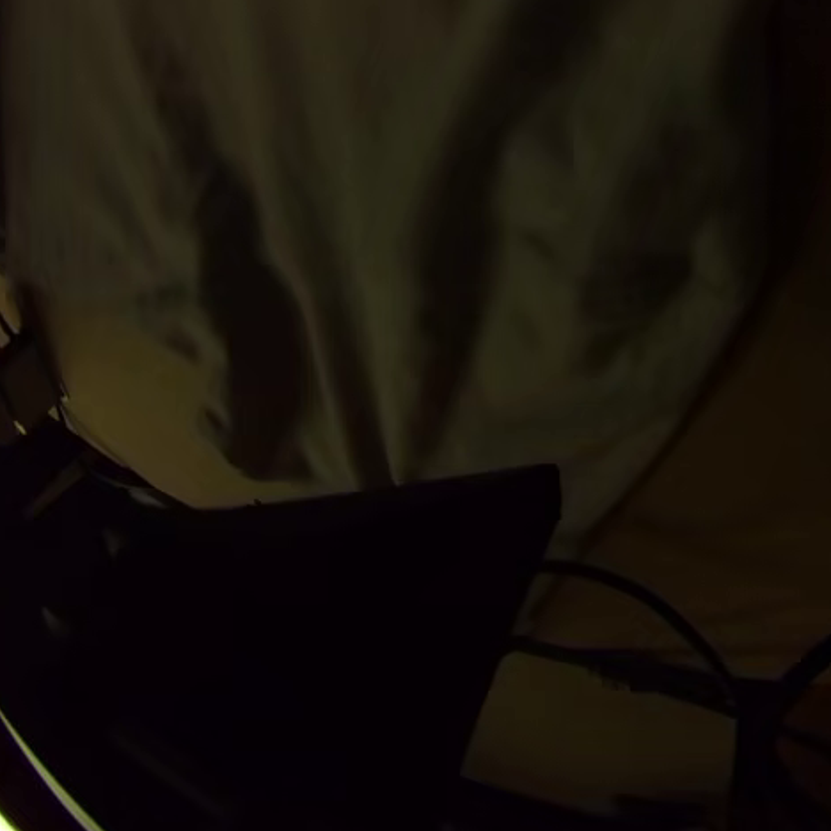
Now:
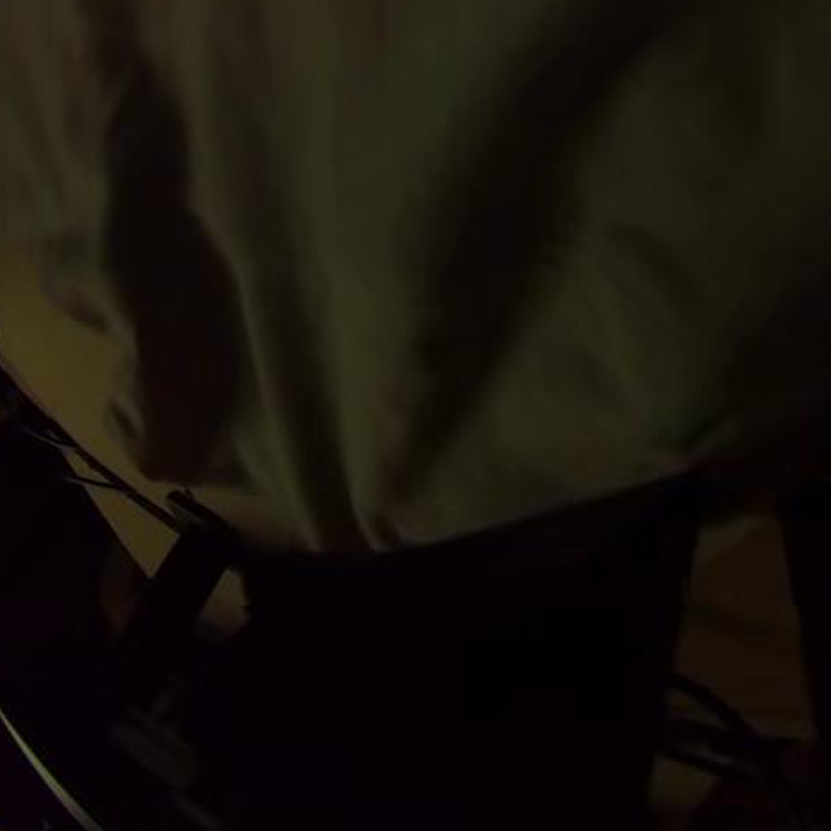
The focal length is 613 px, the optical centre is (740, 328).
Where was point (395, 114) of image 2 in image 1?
[392, 180]
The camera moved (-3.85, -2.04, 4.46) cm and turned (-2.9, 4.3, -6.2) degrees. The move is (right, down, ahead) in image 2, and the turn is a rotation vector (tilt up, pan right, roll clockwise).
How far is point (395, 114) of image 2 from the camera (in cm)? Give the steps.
In image 1: (392, 180)
Lens distortion: too large to triangulate
Depth ≈ 7.1 cm
